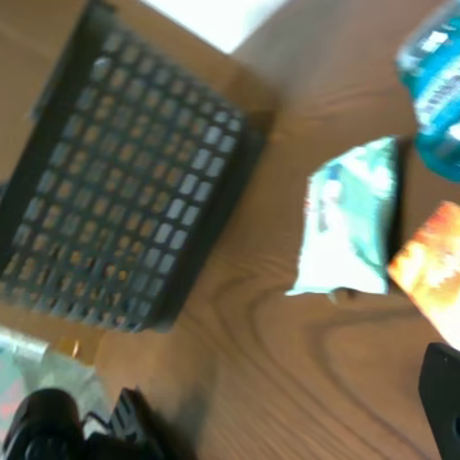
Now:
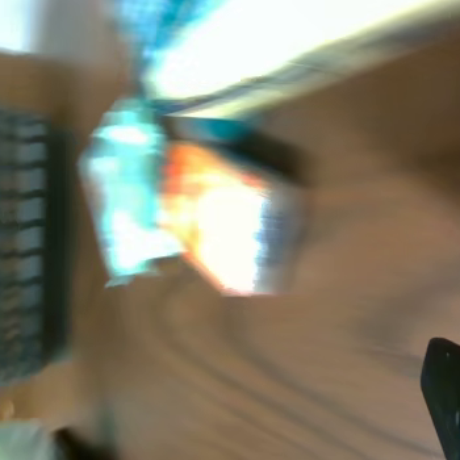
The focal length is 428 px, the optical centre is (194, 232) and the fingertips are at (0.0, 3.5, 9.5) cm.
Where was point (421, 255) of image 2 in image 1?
out of view
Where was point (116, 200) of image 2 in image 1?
[329, 222]
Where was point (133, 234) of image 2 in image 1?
[332, 257]
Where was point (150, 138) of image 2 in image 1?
[387, 183]
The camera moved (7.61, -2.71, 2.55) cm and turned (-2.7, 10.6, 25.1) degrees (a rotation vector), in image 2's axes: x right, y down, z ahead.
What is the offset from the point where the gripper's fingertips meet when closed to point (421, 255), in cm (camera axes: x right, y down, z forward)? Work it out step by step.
Match in image 1: out of view, so can't triangulate
Depth: about 12.5 cm
Right of the camera = (x - centre x) * depth / focal length = (421 - 194) * 12.5 / 428 = 6.6 cm
Down from the camera = (y - centre y) * depth / focal length = (255 - 232) * 12.5 / 428 = 0.7 cm
From the fingertips = (right, down, depth) - fingertips = (6.6, 0.7, 12.5) - (0.0, 3.5, 9.5) = (6.6, -2.8, 3.0) cm
Between the fingers? no
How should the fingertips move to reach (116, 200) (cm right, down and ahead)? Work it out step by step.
Match in image 1: (329, 222)
Lens distortion: small
Corrected for the turn = (329, 222) rotated by (2.7, -10.6, -25.1) degrees = (228, 165)
Disparity in x = 228 - 116 = 112 px
Pixels from centre = 228 - 194 = 34 px
Depth = (focal length * move right - pixels from centre * move ahead) / disparity = (428 * 7.61 - 34 * 2.55) / 112 = (3257.08 - 86.7) / 112 = 3170.38 / 112 = 28.3 cm
Right of the camera = (x - centre x) * depth / focal length = (116 - 194) * 28.3 / 428 = -5.2 cm
Down from the camera = (y - centre y) * depth / focal length = (200 - 232) * 28.3 / 428 = -2.1 cm
From the fingertips = (right, down, depth) - fingertips = (-5.2, -2.1, 28.3) - (0.0, 3.5, 9.5) = (-5.2, -5.6, 18.8) cm
Between the fingers? no
